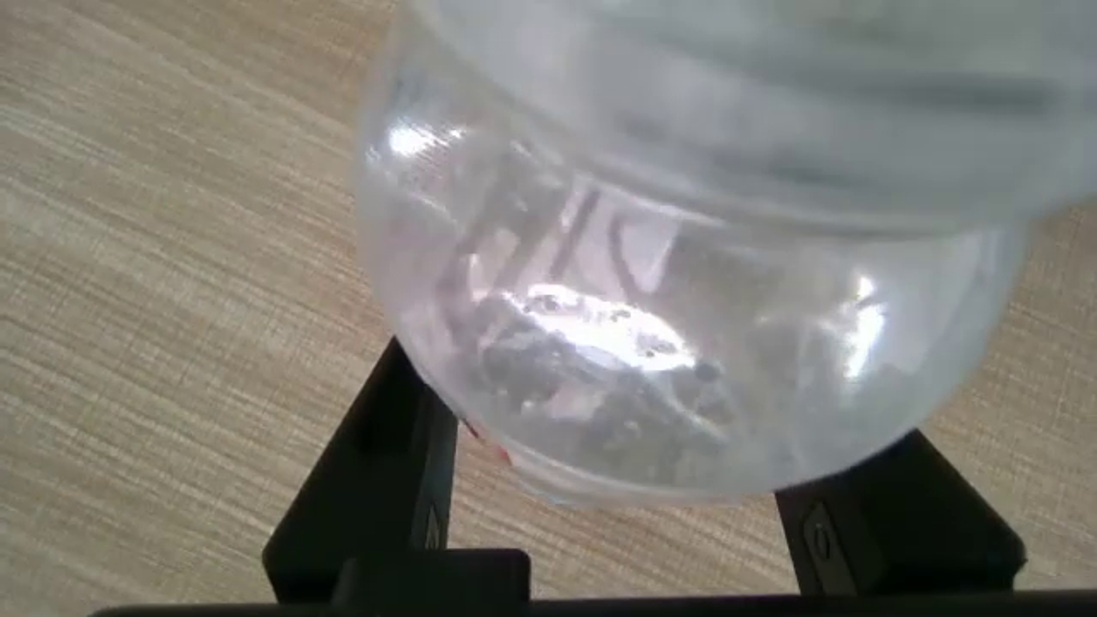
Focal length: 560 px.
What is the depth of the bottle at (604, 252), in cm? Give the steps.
Physical span ≈ 25.9 cm
Edges: (362, 252), (1024, 252)
Apparent span = 1024 - 362 = 662 px
Distance from the camera = focal length * physical span / apparent span = 560 * 25.9 / 662 = 21.9 cm
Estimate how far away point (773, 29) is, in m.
0.24
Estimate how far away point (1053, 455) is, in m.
0.20
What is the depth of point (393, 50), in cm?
23.0
